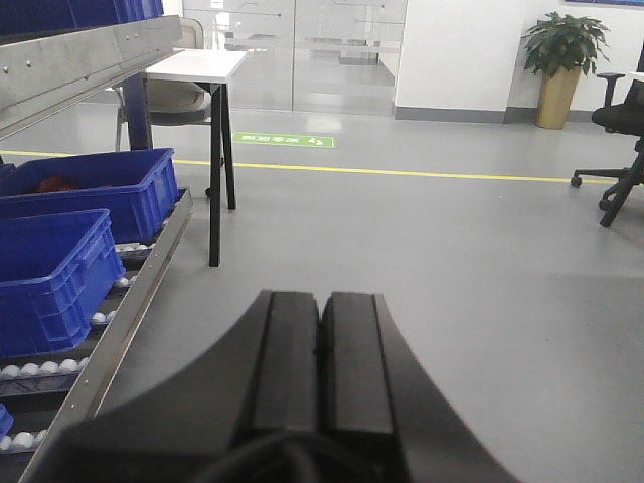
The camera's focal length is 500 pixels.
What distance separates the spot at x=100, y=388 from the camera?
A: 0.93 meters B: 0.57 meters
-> A
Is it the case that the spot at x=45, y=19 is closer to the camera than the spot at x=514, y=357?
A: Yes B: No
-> A
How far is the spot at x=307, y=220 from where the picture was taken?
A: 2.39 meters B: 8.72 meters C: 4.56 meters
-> A
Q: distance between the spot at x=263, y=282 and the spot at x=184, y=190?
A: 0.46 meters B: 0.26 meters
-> A
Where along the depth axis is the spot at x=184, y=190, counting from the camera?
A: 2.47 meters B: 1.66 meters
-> B
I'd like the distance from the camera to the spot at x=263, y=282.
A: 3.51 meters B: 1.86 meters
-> B
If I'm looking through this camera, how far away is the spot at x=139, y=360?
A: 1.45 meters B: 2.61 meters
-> A
